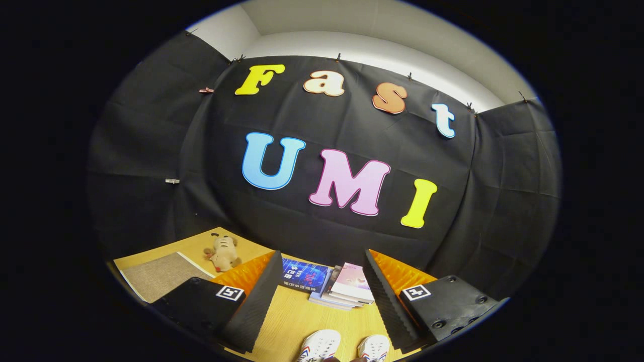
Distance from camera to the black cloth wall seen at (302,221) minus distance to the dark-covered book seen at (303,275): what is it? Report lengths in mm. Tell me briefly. by 297 millimetres
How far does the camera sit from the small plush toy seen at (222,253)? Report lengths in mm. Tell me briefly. 516 millimetres.
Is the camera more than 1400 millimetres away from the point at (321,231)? no
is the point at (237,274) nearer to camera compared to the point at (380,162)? yes
